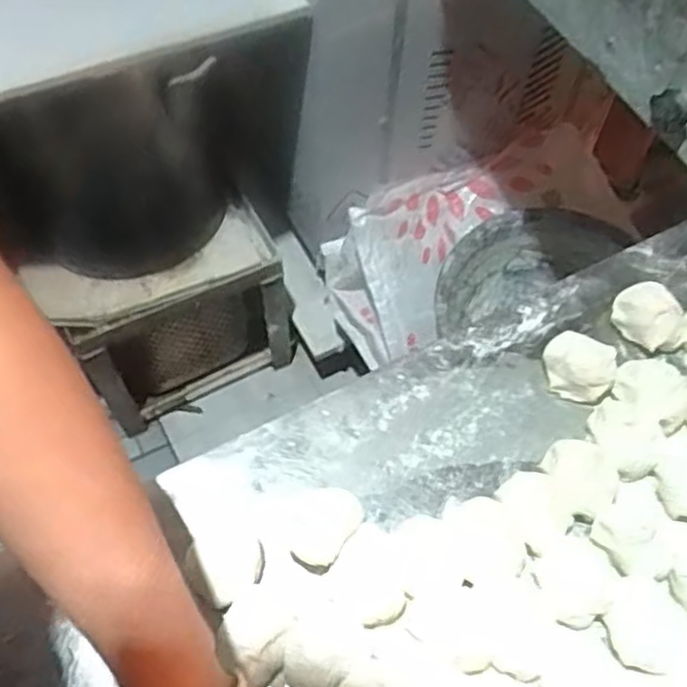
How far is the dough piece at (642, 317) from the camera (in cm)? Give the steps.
Opposite edges: (610, 316), (683, 316)
Real span ≈ 5.8 cm
Apparent span = 683 − 610 = 73 px
Focal length ≈ 710 px
Distance from the camera = focal length × real span / apparent span = 710 × 5.8 / 73 = 56.4 cm
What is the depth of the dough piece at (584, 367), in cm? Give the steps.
Opposite edges: (543, 367), (617, 367)
Real span ≈ 5.5 cm
Apparent span = 617 − 543 = 74 px
Distance from the camera = focal length × real span / apparent span = 710 × 5.5 / 74 = 52.8 cm
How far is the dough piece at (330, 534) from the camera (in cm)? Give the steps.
Opposite edges: (346, 490), (296, 561)
Real span ≈ 5.8 cm
Apparent span = √((346 − 296)² + (561 − 490)²) = 87 px
Distance from the camera = focal length × real span / apparent span = 710 × 5.8 / 87 = 47.3 cm
